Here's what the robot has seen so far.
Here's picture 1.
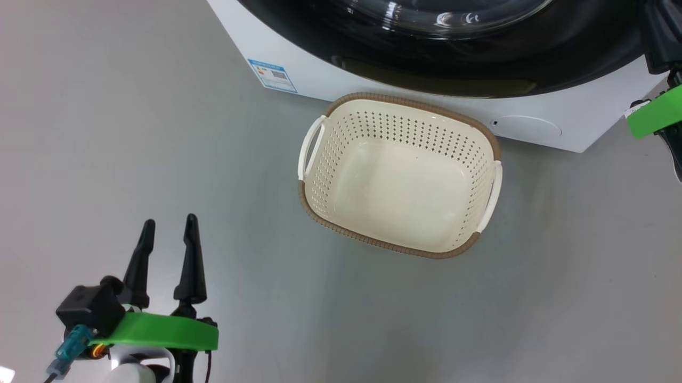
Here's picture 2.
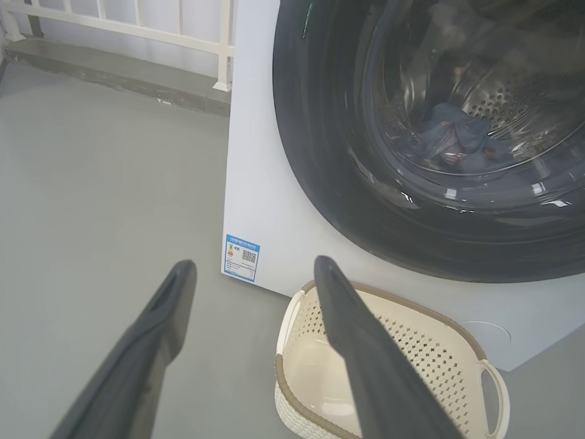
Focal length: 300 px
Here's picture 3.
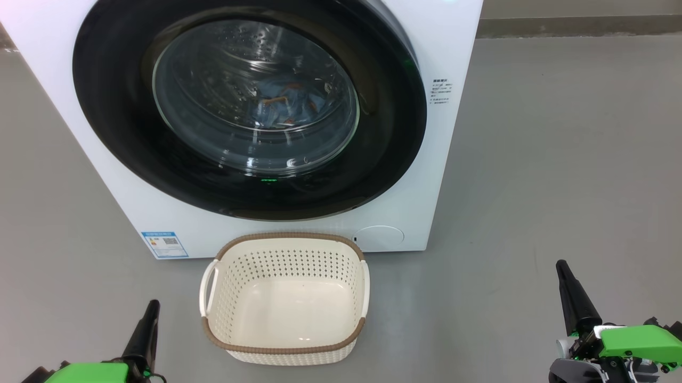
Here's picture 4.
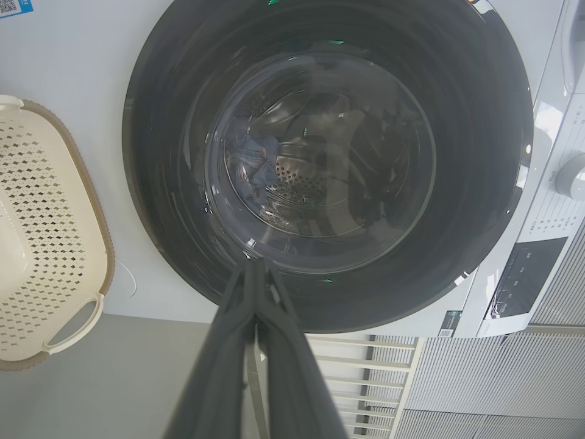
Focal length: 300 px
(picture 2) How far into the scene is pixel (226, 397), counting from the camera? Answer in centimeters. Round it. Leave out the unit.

45

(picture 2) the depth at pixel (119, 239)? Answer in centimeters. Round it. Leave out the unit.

63

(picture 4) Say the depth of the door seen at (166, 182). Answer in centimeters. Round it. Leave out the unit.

36

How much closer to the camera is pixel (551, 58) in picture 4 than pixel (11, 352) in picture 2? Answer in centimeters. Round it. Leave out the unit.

12

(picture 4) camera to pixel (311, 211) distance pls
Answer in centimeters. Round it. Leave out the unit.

44

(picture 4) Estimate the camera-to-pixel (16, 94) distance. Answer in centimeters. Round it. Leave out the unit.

36

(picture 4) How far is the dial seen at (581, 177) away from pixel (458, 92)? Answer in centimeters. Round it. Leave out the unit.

19

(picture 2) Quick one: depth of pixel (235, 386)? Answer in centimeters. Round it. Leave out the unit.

47

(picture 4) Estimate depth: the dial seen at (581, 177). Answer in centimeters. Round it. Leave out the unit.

35

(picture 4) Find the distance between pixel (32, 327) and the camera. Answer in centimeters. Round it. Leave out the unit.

36

